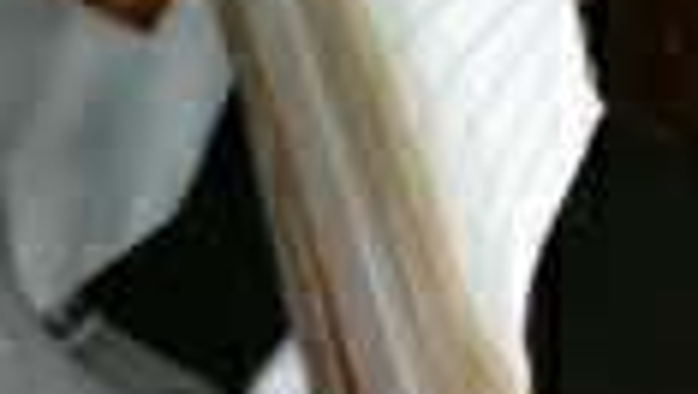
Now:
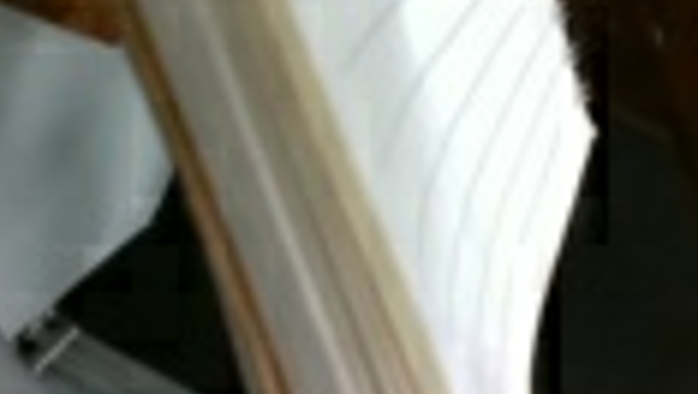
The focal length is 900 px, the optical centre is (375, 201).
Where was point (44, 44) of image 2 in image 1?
[83, 28]
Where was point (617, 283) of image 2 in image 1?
[631, 293]
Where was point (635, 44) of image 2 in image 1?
[651, 44]
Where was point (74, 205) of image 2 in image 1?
[103, 191]
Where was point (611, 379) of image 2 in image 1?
[622, 389]
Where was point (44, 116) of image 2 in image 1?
[79, 99]
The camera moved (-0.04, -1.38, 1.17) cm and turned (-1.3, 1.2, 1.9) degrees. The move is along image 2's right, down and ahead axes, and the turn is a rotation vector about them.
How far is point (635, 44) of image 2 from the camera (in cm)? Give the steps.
Same point in image 1: (651, 44)
Lens distortion: small
With the camera's turn undone = (651, 44) rotated by (1.3, -1.2, -1.9) degrees = (626, 15)
Parallax in y = 15 − 44 = -29 px
Pixels from centre = 15 − 201 = -186 px
Depth = (focal length × move down − pixels from centre × move ahead) / parallax = (900 × (-1.38) − (-186) × 1.17) / (-29) = (-1242 − (-217.62)) / (-29) = -1024.38 / (-29) = 35.3 cm
